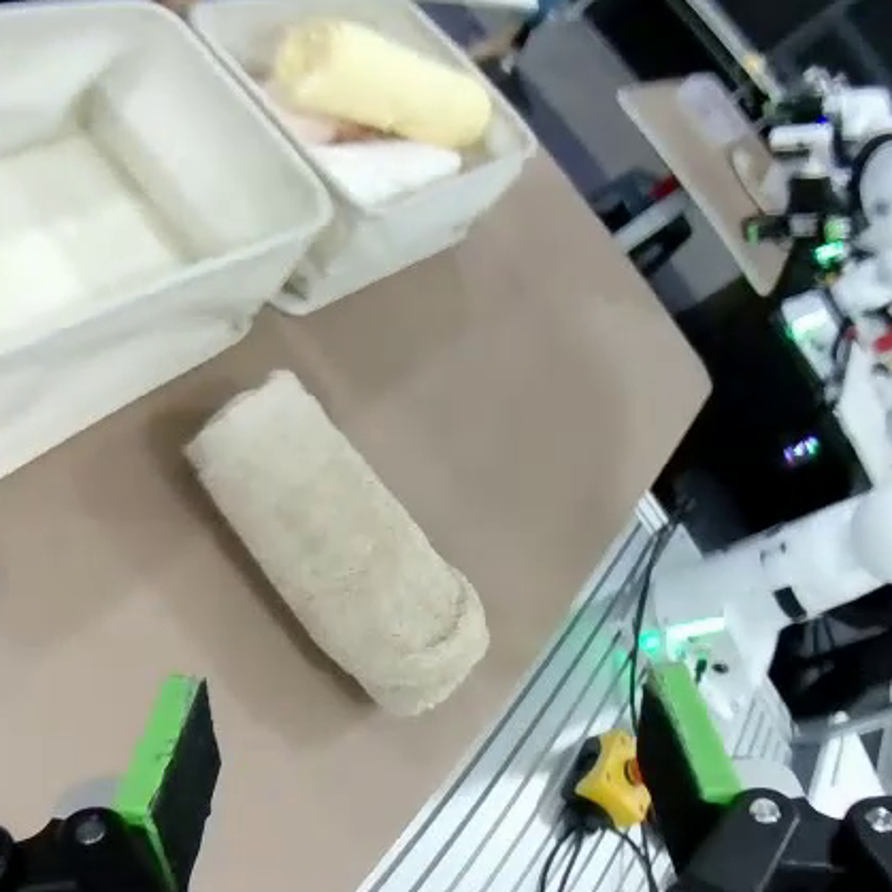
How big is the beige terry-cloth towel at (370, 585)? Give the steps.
Real span ≈ 20.3 cm
Opposite edges: (222, 409), (455, 686)
Span in the image = √((455 - 222)² + (686 - 409)²) = 362 px
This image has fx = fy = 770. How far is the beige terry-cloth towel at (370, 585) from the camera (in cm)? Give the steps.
Distance = focal length × real span / span in the image = 770 × 20.3 / 362 = 43.2 cm
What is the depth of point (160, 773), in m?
0.11
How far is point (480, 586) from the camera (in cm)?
57.5
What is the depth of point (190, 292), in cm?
38.0
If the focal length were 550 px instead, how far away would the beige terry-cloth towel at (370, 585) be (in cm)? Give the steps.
Distance = focal length × real span / span in the image = 550 × 20.3 / 362 = 30.8 cm
